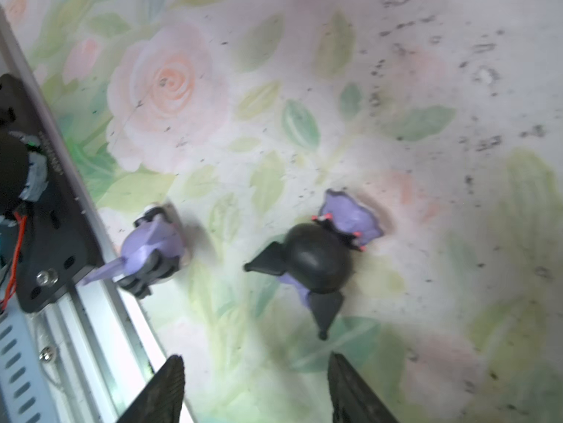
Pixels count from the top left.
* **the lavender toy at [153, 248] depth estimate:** 0.121 m
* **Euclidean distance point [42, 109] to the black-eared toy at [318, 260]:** 0.269 m
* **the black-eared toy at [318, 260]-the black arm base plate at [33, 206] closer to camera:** the black-eared toy
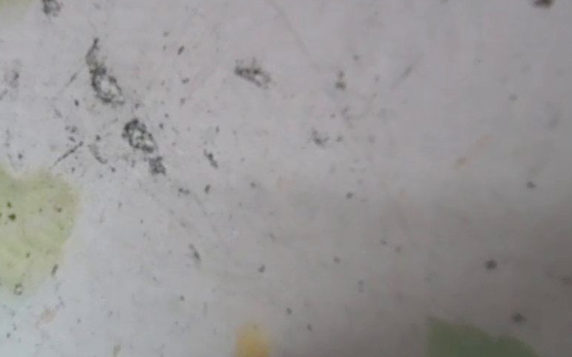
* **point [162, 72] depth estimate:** 0.099 m
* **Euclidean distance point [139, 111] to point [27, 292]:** 0.049 m
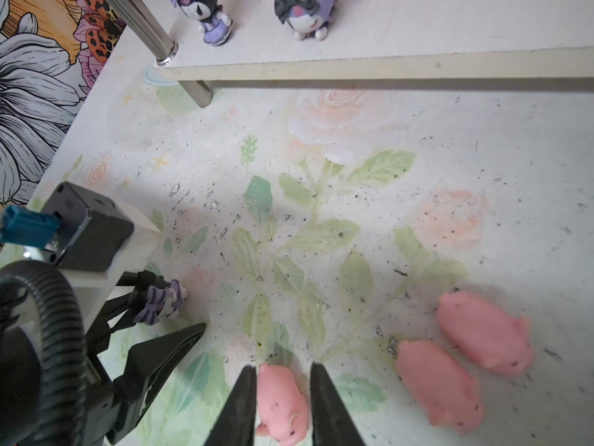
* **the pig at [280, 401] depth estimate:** 0.158 m
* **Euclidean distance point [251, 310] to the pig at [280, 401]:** 0.073 m
